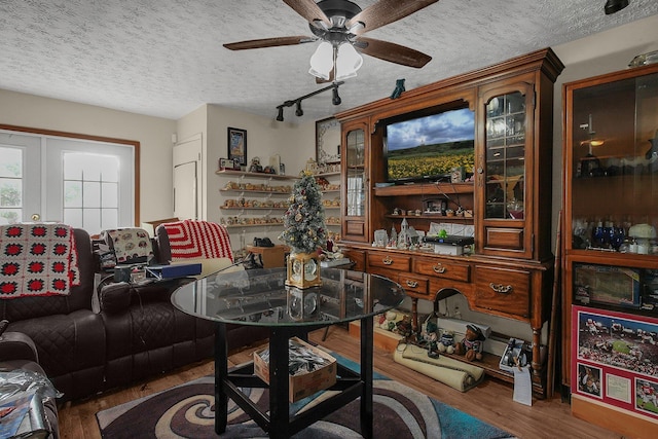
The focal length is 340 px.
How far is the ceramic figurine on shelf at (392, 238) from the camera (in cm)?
315.4
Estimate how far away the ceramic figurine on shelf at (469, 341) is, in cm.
257.8
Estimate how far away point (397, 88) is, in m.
2.829
